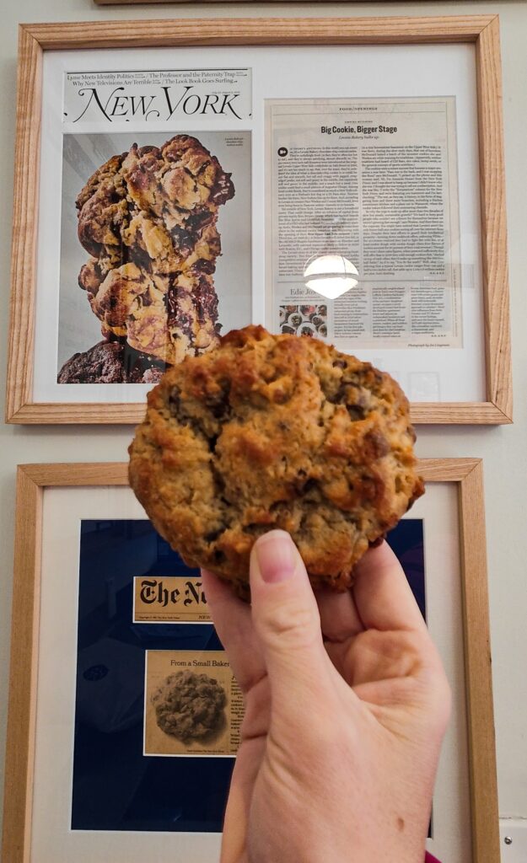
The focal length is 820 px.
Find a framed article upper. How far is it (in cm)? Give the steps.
Location: (258, 35)
Edges: (16, 194), (503, 174)
Apparent size = √((503 − 16)² + (194 − 174)²) = 487 px
True size ≈ 46.0 cm
Depth = focal length × true size / apparent size = 820 × 46.0 / 487 = 77.5 cm
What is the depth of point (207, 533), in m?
0.494
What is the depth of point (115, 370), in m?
0.767
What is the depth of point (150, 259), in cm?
77.6
